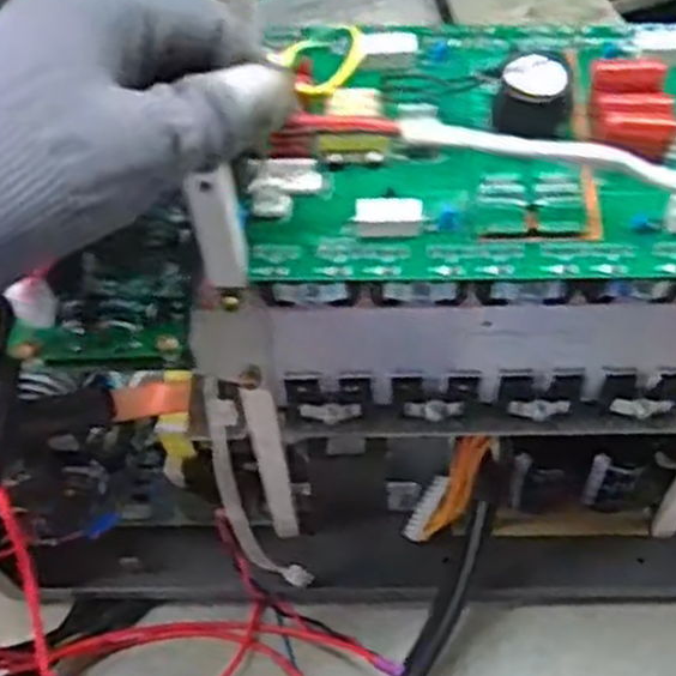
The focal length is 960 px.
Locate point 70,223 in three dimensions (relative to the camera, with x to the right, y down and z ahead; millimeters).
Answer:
(-72, -29, 272)

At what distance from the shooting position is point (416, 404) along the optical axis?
0.43m

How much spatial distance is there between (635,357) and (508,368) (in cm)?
5.6

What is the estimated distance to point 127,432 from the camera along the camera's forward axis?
0.57 m

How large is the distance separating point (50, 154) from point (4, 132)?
12 mm

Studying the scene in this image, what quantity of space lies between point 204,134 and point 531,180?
0.13 m

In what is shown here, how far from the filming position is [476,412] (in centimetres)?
43.0

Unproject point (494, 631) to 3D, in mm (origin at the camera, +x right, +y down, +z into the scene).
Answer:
(88, 165, 518)

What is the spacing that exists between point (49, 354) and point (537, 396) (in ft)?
0.67

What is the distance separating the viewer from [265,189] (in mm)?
360

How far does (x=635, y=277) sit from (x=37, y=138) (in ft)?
0.66

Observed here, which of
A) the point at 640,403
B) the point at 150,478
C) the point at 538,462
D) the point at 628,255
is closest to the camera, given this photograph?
the point at 628,255

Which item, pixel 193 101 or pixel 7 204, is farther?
pixel 193 101

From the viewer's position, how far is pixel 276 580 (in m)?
0.53

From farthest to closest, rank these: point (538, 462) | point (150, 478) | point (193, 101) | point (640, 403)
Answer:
point (150, 478), point (538, 462), point (640, 403), point (193, 101)

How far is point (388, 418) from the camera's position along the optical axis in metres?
0.44

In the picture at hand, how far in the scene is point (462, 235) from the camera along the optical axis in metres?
0.35

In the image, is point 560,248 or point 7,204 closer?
point 7,204

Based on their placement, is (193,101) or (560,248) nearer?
(193,101)

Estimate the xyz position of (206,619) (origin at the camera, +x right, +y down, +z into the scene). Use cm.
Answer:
(-7.6, 16.5, 54.9)

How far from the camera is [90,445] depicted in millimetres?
550

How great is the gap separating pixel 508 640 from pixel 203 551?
0.18 meters

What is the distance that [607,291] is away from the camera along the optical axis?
361 mm
